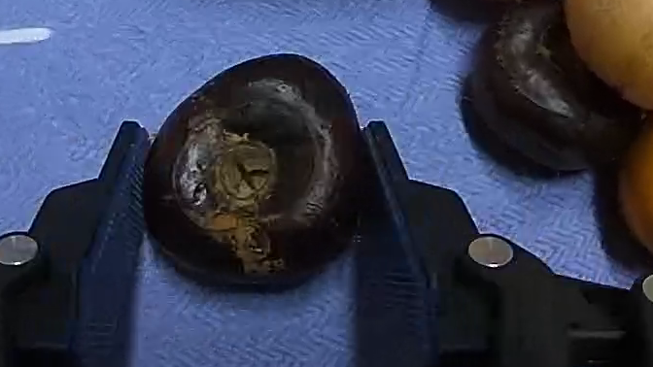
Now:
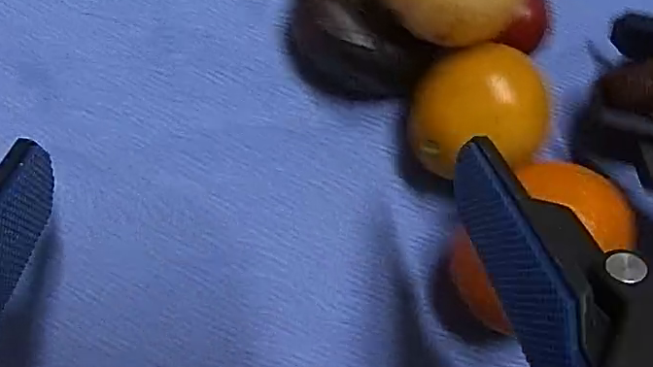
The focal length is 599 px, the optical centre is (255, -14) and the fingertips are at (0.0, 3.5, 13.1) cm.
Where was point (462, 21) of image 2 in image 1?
out of view
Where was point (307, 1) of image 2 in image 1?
[497, 61]
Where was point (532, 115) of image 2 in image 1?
out of view
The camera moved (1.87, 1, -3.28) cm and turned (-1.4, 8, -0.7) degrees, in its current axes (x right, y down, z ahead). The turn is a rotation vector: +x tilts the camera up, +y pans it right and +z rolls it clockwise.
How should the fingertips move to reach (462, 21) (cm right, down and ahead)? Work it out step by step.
Same point in image 1: out of view, so can't triangulate
Depth by eye ≈ 14.0 cm
Right of the camera ≈ 5.0 cm
Down from the camera ≈ 0.9 cm
Offset = (right, down, depth) - fingertips = (5.0, 0.9, 14.0) - (0.0, 3.5, 13.1) = (5.0, -2.6, 0.9) cm
Would the fingertips close on that exact spot? no
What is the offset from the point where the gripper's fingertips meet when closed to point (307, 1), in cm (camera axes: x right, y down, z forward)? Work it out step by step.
Same point in image 1: (497, 61)
Lens distortion: too large to triangulate
Depth by eye ≈ 16.1 cm
Right of the camera = (x - centre x) · depth / focal length = (307 - 255) · 16.1 / 599 = 1.4 cm
Down from the camera = (y - centre y) · depth / focal length = (1 - (-14)) · 16.1 / 599 = 0.4 cm
Offset = (right, down, depth) - fingertips = (1.4, 0.4, 16.1) - (0.0, 3.5, 13.1) = (1.4, -3.1, 3.0) cm
Would the fingertips close on that exact spot? no
